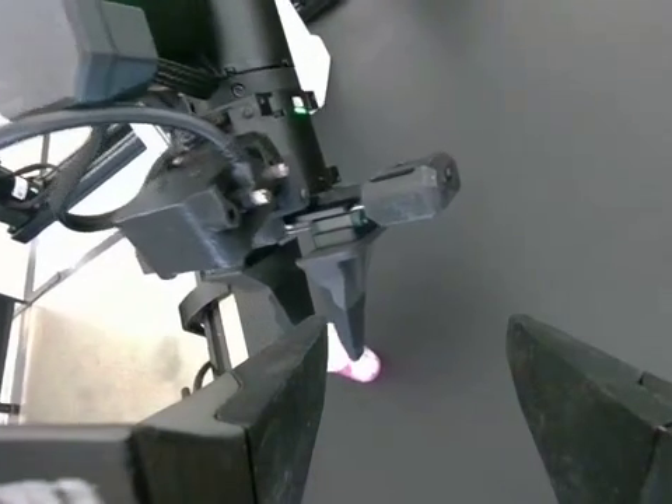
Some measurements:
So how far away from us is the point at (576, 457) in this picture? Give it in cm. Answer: Around 7.3 centimetres.
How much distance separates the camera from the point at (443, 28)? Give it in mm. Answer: Around 410 millimetres.
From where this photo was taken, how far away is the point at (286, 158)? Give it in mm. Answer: Around 211 millimetres.
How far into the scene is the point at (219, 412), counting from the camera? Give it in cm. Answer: Around 6.2 centimetres.
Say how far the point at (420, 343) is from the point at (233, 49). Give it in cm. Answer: Around 20.4 centimetres.
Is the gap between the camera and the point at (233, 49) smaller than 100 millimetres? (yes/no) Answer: No.
